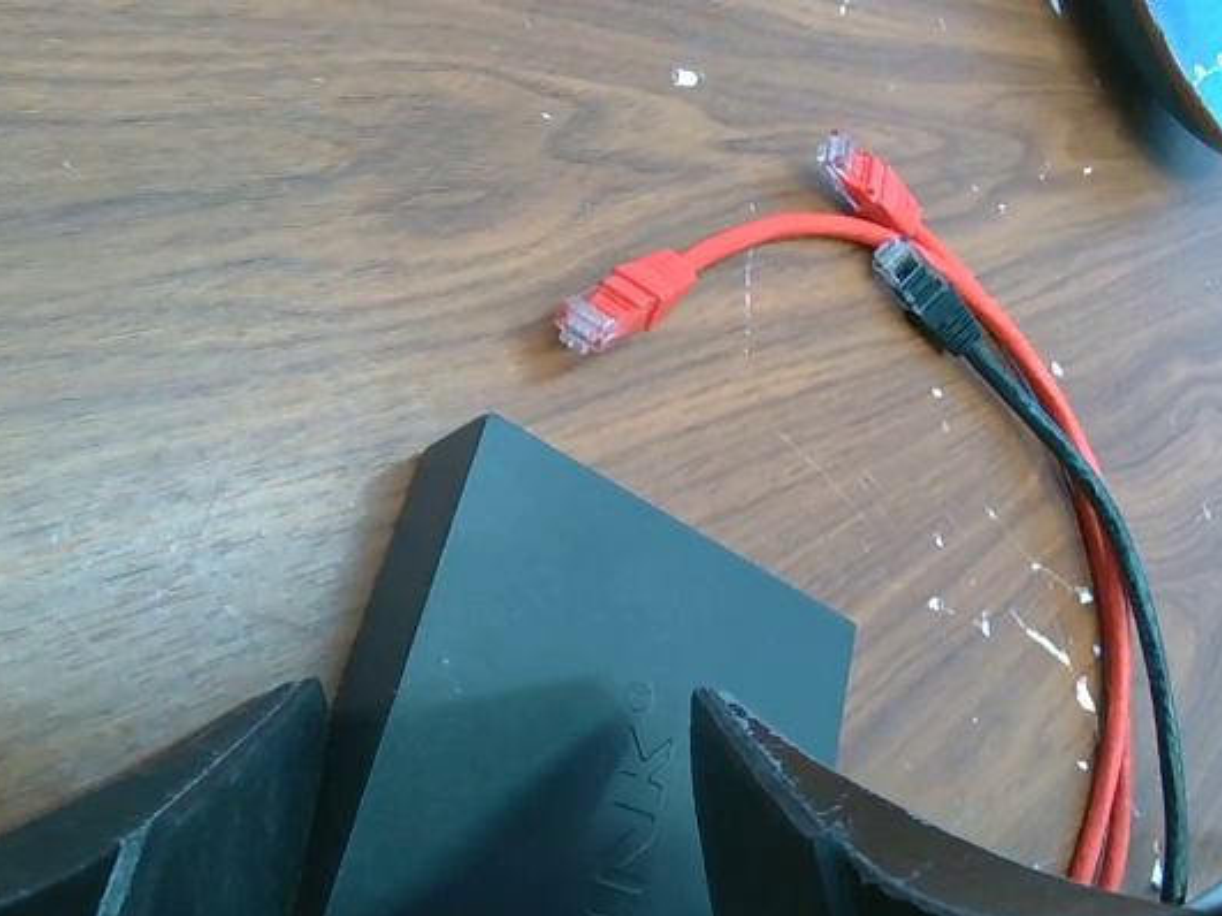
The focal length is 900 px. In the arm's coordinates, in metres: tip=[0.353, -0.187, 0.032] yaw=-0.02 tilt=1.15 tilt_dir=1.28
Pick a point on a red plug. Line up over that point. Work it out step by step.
Red plug: at (640, 293)
Going straight down, the gripper lands at: (505, 707)
Offset right in the image ≈ 0.035 m
Offset up in the image ≈ 0.090 m
Image right, in the arm's axes = (cos(yaw), sin(yaw)) = (cos(-0.02), sin(-0.02)) = (1.000, -0.020)
Image up, in the arm's axes = (-sin(yaw), cos(yaw)) = (0.020, 1.000)
Move = offset right × image right + offset up × image up = 0.035 × (1.000, -0.020) + 0.090 × (0.020, 1.000) = (0.037, 0.089) m
Target = tip + move = (0.353, -0.187) + (0.037, 0.089) = (0.390, -0.098) m
Distance to move = √(0.037² + 0.089²) = 0.096 m
Lined up already (within 0.02 m)? 0.096 ≥ 0.02, so no
